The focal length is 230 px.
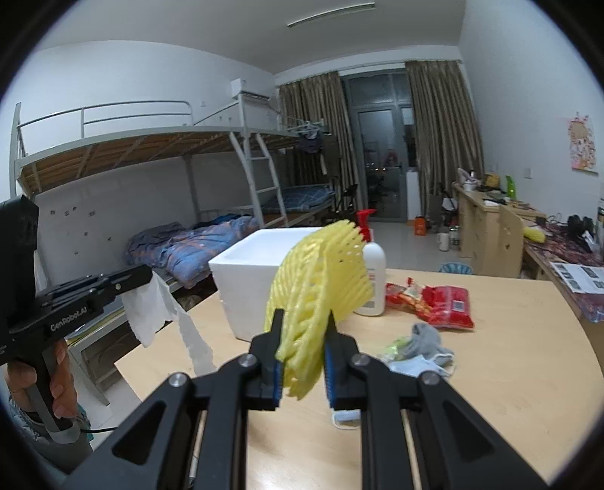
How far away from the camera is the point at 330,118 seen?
10.784ft

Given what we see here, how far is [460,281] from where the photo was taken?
0.46 meters

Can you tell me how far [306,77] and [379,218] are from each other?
2851mm

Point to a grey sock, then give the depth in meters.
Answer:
(427, 337), 0.275 meters

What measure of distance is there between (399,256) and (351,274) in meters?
2.52

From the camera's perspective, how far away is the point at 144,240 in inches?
69.51

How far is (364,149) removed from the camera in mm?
3441

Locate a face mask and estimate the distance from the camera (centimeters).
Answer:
(415,366), 23.1 centimeters

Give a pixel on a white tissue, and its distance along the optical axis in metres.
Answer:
(159, 313), 0.184 metres

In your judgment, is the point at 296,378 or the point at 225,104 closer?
the point at 296,378

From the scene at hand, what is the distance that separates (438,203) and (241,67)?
3650 millimetres

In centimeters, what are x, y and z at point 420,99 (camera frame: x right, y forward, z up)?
(177.1, 254.7, 235.9)

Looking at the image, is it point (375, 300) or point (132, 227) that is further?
point (132, 227)

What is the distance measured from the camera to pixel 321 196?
340.5 cm

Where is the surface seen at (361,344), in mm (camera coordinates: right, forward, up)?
(94, 349, -143)

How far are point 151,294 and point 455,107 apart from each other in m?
3.88

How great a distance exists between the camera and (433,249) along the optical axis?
2451 mm

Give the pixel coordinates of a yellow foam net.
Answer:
(321, 283)

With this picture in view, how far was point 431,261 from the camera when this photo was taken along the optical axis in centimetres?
217.8

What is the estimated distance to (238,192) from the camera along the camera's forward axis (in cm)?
311.5
